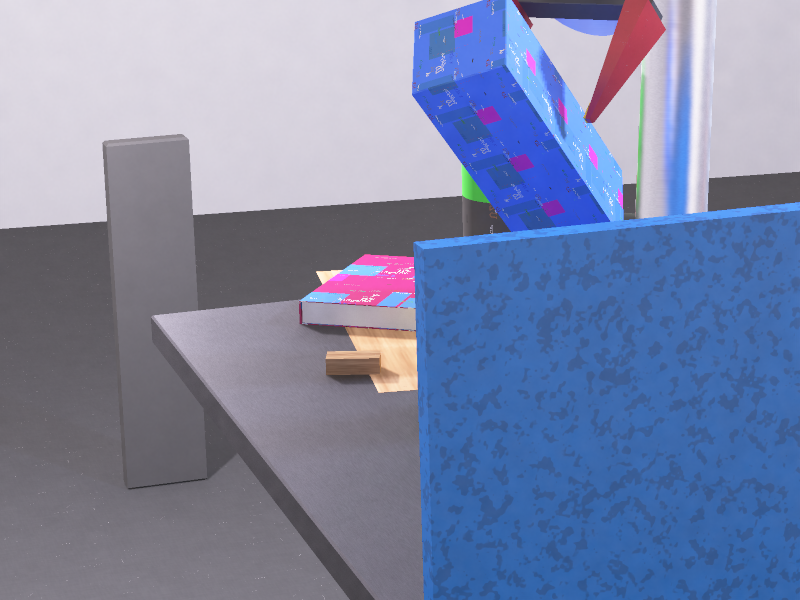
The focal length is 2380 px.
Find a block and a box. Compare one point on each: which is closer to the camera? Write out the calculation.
Block: pixel (353, 362), depth: about 216.1 cm
Box: pixel (513, 119), depth: about 165.4 cm
Depths: 165.4 < 216.1
Answer: box
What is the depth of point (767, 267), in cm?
149.0
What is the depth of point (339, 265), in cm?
528.7
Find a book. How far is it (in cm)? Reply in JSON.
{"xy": [365, 296], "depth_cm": 233.5}
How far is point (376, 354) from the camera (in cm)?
217.0
